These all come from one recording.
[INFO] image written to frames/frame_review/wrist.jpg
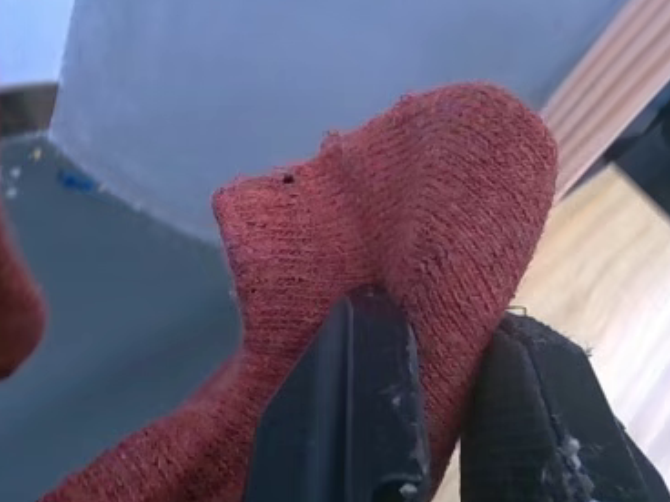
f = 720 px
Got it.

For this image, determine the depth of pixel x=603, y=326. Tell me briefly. Roughly 38.6 centimetres from the viewpoint.
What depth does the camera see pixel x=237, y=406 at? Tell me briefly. The depth is 9.9 centimetres.
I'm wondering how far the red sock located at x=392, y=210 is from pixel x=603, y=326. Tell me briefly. That's roughly 31.8 centimetres.
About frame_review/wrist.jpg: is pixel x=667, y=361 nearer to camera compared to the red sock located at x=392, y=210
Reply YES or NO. NO
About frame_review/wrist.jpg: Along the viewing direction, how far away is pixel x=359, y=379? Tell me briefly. Looks like 7.1 centimetres.
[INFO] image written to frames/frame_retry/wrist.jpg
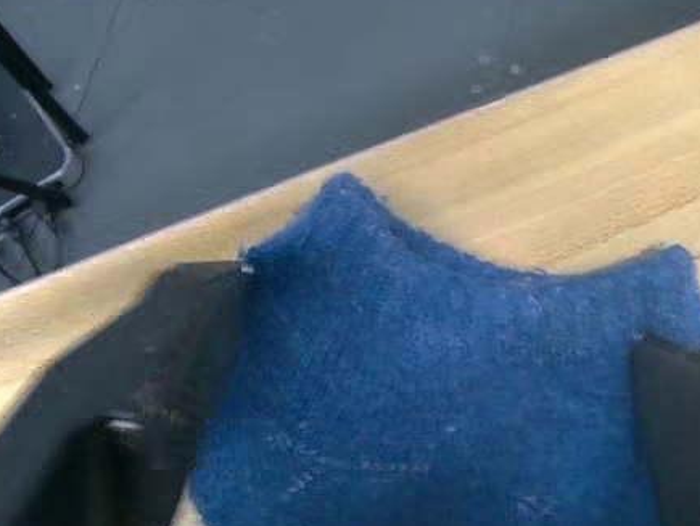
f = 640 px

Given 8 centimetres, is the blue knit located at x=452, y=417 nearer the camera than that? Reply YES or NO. NO
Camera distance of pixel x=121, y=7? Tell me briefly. Roughly 95.2 centimetres.
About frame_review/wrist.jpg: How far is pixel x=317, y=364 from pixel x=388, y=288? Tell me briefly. They're about 2.3 centimetres apart.
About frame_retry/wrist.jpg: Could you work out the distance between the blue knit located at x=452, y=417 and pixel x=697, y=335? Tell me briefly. I get 5.0 centimetres.
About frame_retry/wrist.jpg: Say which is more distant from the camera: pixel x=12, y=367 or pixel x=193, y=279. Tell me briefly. Pixel x=12, y=367 is the farther one.
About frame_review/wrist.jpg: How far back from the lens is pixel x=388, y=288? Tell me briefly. Its depth is about 9.4 centimetres.
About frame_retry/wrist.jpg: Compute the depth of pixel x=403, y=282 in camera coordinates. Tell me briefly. 10.7 centimetres or so.
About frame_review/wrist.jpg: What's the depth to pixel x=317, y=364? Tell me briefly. Somewhere near 7.4 centimetres.
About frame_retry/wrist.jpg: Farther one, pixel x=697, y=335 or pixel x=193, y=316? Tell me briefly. Pixel x=697, y=335 is the farther one.
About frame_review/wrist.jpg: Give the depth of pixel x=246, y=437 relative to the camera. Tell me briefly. It's about 9.5 centimetres away.
